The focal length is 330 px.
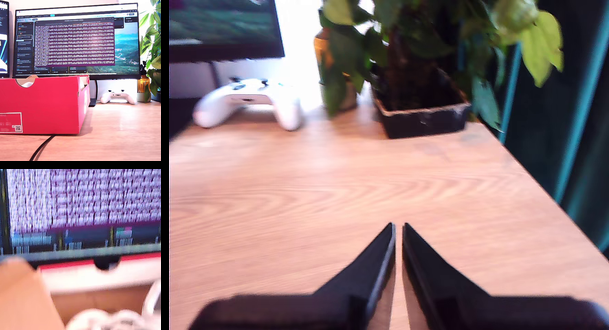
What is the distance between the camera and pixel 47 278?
0.479 metres

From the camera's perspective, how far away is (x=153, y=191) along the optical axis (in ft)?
1.735

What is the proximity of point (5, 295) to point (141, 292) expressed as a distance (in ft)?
0.699

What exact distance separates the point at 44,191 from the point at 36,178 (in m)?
0.021

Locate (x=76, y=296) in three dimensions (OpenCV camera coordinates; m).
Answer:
(-0.006, 0.071, 0.500)

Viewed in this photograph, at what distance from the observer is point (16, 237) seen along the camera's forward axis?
0.483m

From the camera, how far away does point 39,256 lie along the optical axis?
495mm

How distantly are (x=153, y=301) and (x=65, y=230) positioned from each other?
0.161 m

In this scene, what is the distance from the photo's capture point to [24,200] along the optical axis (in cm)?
47.9

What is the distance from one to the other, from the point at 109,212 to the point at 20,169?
0.147m

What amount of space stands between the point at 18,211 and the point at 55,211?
0.180 ft

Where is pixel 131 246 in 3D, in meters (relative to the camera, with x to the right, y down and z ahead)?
(0.078, -0.004, 0.533)

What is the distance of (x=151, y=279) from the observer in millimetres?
521

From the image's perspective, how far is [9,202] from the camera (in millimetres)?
474

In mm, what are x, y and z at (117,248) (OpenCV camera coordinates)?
(57, -2, 527)

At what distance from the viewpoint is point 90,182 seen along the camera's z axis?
501 millimetres

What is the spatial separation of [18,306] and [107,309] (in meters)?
0.170

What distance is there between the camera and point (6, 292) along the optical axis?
18.52 inches
